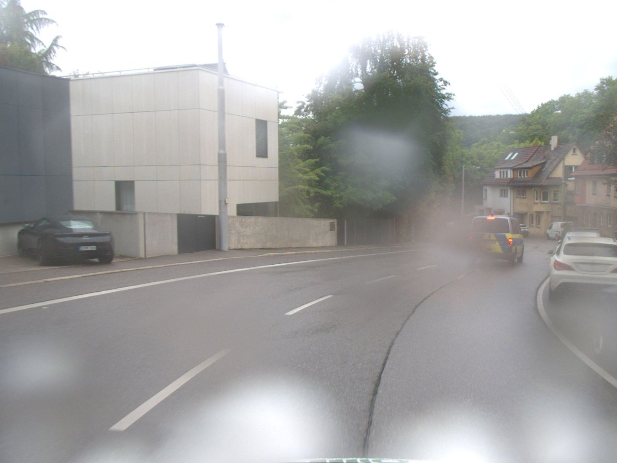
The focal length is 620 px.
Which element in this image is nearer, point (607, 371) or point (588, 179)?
point (607, 371)

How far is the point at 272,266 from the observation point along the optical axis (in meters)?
20.6

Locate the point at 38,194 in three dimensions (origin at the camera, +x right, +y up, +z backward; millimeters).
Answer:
(-8939, 1172, -20906)

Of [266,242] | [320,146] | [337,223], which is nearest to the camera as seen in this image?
[266,242]

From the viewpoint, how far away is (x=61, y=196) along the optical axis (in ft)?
71.3

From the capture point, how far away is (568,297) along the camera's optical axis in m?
13.6

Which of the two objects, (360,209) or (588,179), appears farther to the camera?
(588,179)

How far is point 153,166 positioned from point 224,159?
4.71m

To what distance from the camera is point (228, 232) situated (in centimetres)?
2459

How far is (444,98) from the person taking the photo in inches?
1604

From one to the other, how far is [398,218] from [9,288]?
3666 cm

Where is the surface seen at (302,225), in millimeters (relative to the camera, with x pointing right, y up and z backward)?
(-284, 309, -31691)

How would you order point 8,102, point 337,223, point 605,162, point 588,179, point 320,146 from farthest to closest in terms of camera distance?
point 588,179
point 320,146
point 337,223
point 605,162
point 8,102

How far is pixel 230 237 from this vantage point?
25.5 metres

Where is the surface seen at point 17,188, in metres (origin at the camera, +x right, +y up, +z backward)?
(-9.27, 1.30, -20.12)

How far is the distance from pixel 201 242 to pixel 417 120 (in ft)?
67.5

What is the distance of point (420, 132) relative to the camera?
3889 centimetres

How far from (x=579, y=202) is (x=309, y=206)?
41.9 meters

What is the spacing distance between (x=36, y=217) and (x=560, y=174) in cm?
6606

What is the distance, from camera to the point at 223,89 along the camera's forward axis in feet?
79.7

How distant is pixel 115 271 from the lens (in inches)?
644

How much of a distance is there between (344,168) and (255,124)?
11.5 metres

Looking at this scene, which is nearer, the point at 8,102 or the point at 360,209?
the point at 8,102
